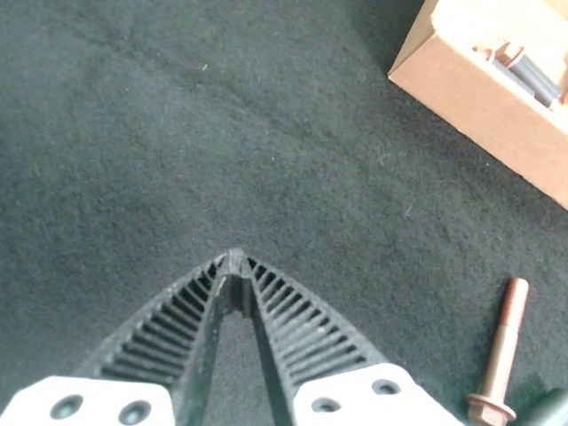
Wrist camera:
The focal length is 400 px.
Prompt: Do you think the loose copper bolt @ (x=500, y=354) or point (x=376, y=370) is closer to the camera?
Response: Point (x=376, y=370) is nearer the lens.

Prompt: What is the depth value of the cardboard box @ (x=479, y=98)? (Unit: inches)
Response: It's roughly 7.7 inches from the lens.

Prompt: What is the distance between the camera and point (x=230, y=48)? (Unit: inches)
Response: About 7.5 inches from the camera.

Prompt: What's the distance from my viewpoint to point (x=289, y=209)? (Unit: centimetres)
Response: The camera is 17.8 centimetres from point (x=289, y=209).

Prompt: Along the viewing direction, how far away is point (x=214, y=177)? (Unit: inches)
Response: Roughly 6.8 inches from the viewpoint.

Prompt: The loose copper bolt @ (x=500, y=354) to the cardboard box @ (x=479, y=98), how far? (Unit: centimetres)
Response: 11.9 centimetres or so.

